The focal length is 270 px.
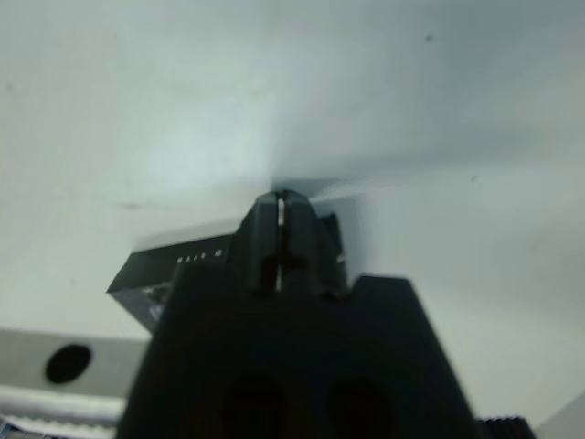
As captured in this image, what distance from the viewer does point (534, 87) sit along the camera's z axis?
8.4 centimetres

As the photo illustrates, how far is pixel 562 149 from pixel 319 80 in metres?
0.093

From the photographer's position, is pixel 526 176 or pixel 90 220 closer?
pixel 526 176

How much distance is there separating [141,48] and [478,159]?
0.418ft

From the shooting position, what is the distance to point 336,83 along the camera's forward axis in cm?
9.1

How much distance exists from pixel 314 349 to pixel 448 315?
0.518 ft

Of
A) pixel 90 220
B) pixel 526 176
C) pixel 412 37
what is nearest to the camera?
pixel 412 37

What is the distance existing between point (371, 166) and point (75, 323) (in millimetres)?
252

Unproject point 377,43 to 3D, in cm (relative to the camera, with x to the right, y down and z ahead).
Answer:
(3.1, -5.5, 8.3)

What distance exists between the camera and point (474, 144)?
98 mm

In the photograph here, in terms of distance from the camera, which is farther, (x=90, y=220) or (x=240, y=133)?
(x=90, y=220)

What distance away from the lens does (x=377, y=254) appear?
5.42 inches

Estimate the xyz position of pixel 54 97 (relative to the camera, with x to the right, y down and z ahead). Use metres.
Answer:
(-0.086, -0.047, 0.102)

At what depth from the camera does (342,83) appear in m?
0.091

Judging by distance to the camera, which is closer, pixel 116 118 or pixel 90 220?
pixel 116 118

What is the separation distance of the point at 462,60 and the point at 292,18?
0.177ft

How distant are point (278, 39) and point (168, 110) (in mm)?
47

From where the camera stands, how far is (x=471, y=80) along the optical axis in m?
0.086

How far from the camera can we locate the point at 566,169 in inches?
3.94

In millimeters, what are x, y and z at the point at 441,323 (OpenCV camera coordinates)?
(103, 64, 168)

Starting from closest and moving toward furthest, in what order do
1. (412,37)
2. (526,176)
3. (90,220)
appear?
(412,37)
(526,176)
(90,220)

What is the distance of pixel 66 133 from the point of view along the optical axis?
0.112 meters

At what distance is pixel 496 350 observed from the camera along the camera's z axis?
0.183 metres
